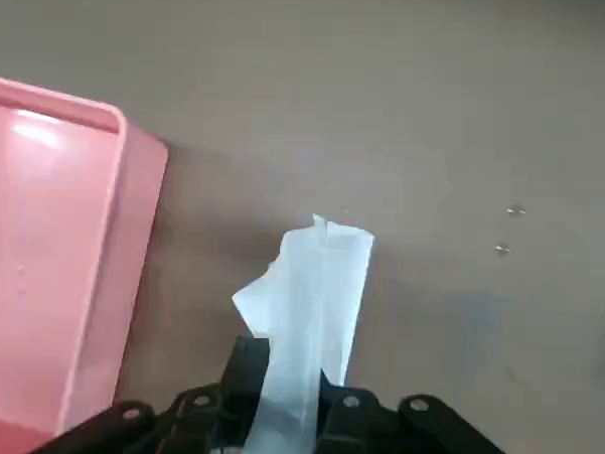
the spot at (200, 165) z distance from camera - 36 centimetres.
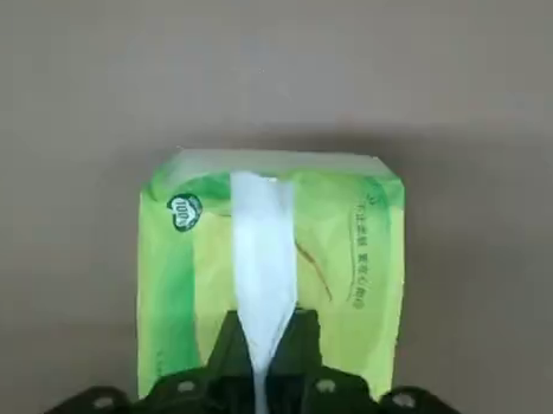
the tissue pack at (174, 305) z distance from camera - 18 centimetres.
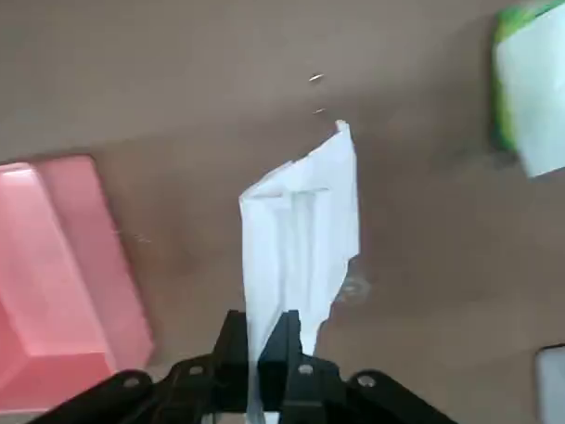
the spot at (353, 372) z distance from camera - 51 centimetres.
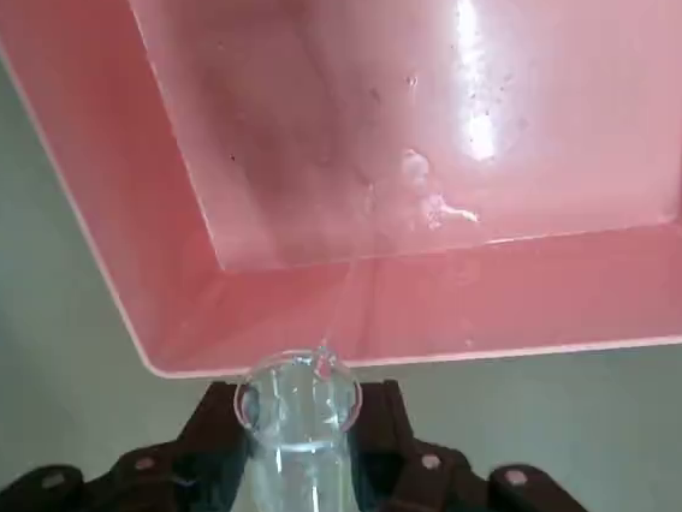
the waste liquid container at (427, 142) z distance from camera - 28 centimetres.
